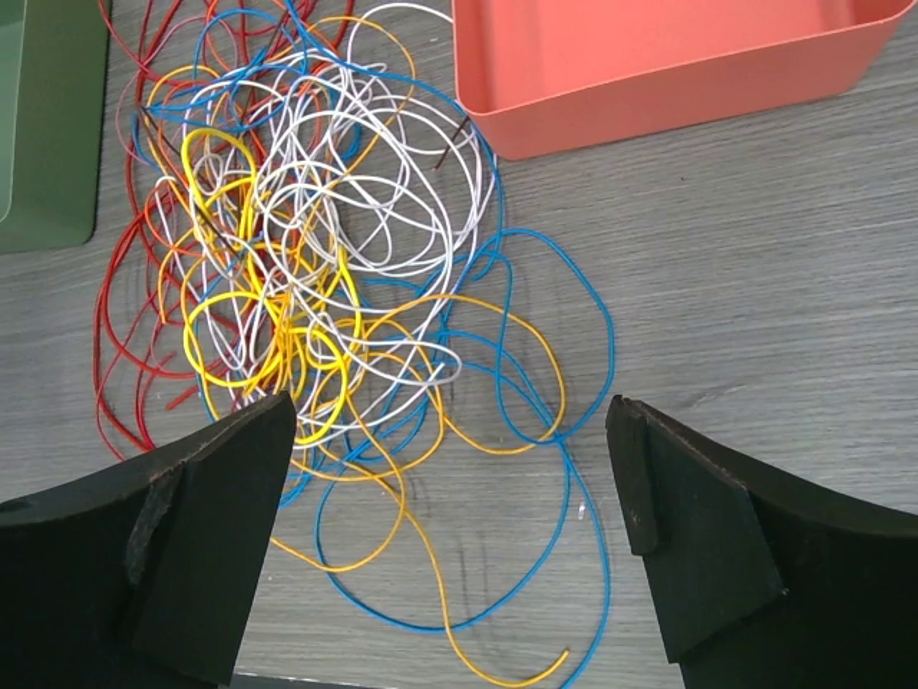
Input: Suppose you drive the end effector forward by 15 cm. Would you still come up short of the orange tray at pixel x=555, y=75? Answer yes or no.
Output: Yes
Input: How far is the green tray at pixel x=52, y=39 from the end effector fingertips, in cm? A rough figure will do.
Output: 42
Input: Which direction, left or right, aligns the end effector with the orange tray at pixel x=555, y=75?
Output: right
